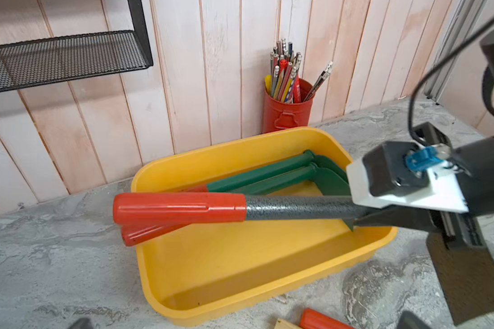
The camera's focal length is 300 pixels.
Measured at the fingertips, my distance to the speckled grey shaft seen at (266,208) is 15 cm.
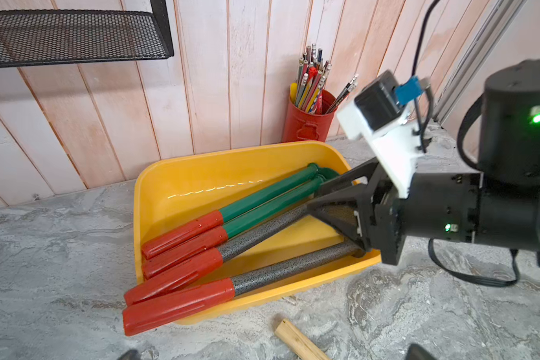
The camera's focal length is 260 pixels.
Measured at the fingertips, my distance to the glossy yellow storage box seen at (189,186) is 40 cm.
